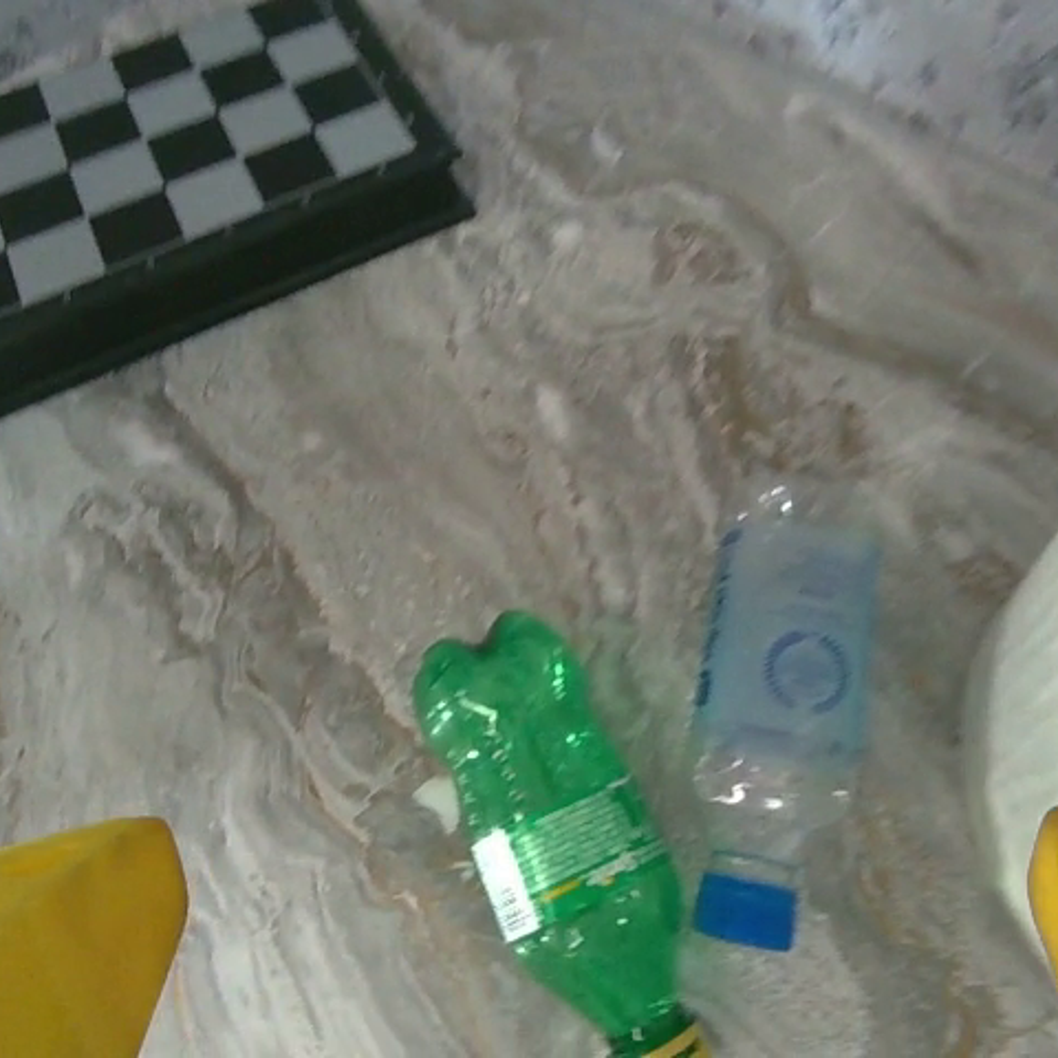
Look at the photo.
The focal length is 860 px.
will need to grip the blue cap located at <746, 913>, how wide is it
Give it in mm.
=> 19 millimetres
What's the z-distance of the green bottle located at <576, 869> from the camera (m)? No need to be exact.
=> 0.26 metres
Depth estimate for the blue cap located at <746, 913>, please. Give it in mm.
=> 270 millimetres
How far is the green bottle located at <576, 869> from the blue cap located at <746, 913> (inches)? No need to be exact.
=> 2 inches
